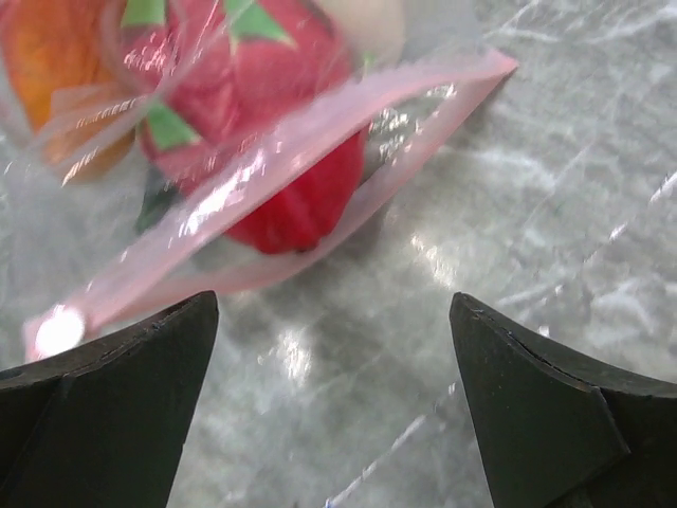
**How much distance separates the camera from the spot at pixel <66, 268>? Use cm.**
about 24.5 cm

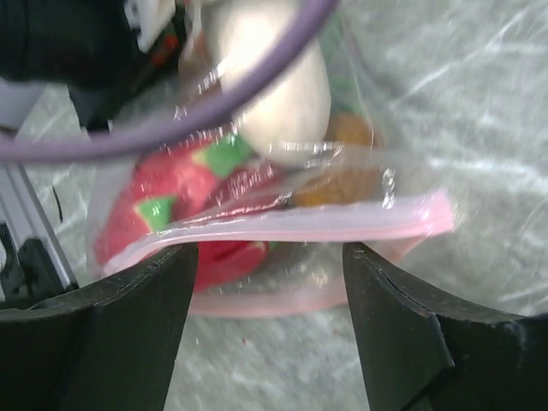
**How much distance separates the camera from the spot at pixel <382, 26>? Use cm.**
about 22.8 cm

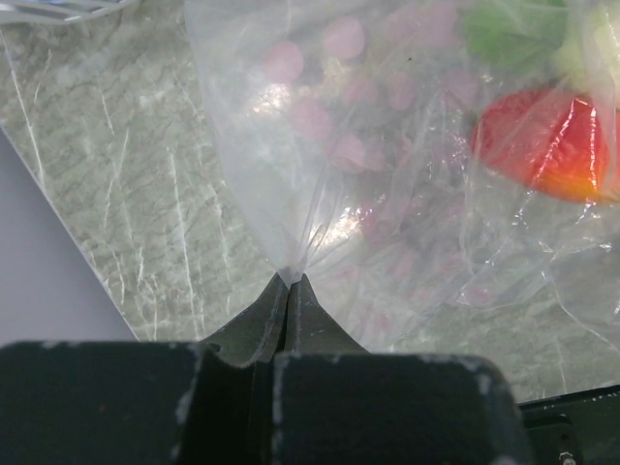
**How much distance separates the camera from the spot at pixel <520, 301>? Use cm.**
about 29.7 cm

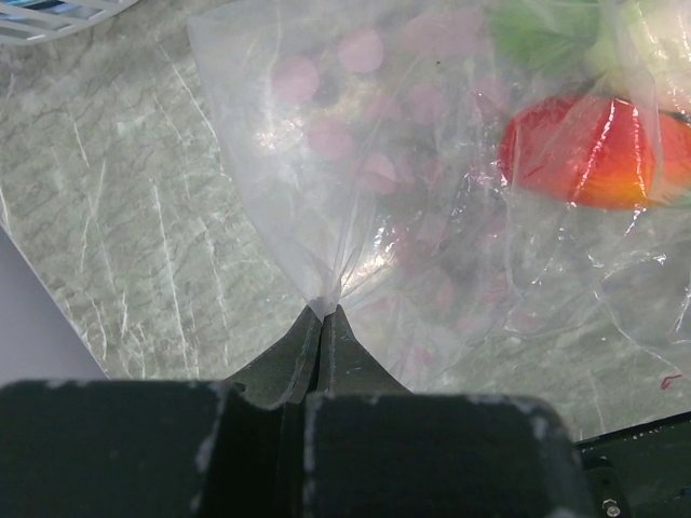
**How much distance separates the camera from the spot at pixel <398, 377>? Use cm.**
about 32.6 cm

